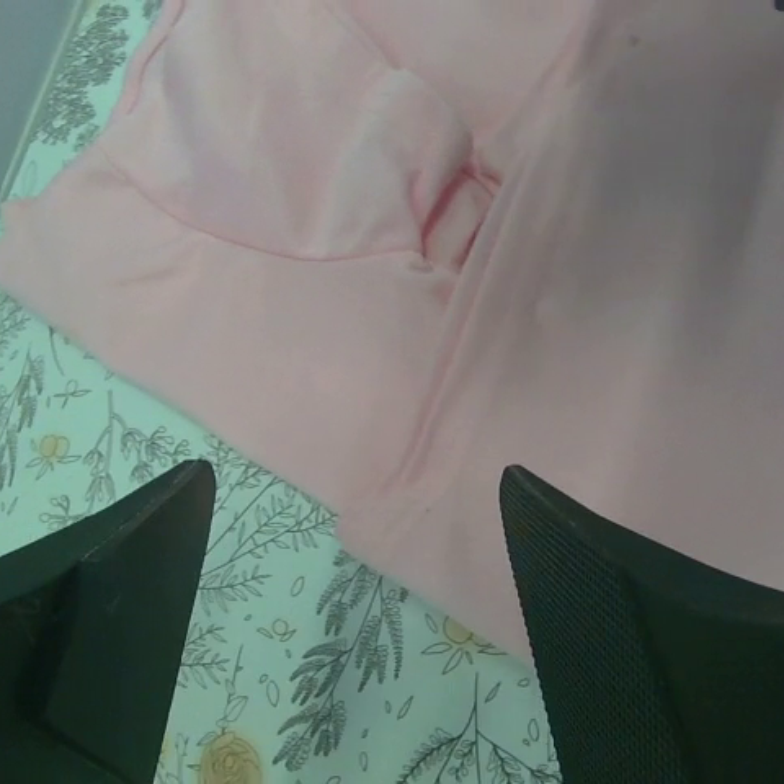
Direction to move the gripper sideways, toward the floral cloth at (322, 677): left.
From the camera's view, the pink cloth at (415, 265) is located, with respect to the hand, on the right.
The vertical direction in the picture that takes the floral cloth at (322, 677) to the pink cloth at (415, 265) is up.
